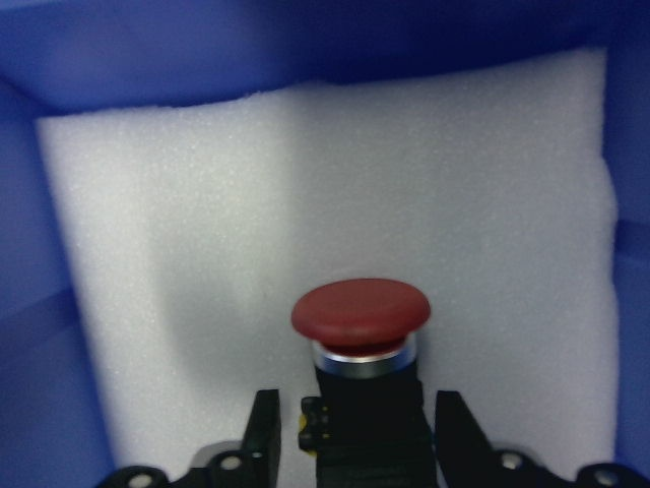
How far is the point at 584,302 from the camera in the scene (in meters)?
0.150

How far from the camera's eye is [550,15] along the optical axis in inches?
4.85

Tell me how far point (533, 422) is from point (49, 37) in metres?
0.181

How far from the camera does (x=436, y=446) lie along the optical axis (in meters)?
0.137

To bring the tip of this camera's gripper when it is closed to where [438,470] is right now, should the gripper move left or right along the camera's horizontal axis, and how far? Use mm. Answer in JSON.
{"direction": "right", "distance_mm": 20}

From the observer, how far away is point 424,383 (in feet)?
0.515

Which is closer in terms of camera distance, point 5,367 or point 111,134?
point 5,367

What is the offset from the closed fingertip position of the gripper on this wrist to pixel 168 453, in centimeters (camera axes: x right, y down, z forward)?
(-6.7, 1.4, 0.1)

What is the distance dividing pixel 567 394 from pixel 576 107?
9.2cm

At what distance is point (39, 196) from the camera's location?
140mm

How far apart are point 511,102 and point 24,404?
0.161 meters

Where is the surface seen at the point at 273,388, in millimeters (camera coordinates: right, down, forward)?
(-18, 48, 157)

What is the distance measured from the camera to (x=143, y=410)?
0.521ft

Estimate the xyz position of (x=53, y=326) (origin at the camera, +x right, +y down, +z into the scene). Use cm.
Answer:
(-8.2, 2.4, 14.0)

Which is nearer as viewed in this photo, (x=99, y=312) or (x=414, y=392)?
(x=414, y=392)

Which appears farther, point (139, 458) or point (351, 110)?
point (139, 458)

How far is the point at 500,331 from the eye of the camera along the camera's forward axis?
15.3 centimetres

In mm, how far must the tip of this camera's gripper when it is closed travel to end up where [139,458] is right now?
79

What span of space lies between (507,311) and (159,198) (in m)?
0.115

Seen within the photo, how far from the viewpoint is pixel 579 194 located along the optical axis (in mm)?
144

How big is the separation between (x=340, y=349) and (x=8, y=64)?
114 mm

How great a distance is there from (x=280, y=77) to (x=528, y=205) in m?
0.084

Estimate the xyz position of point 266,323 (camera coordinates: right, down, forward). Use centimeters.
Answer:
(-2.0, 2.5, 15.3)

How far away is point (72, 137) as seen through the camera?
0.467 feet
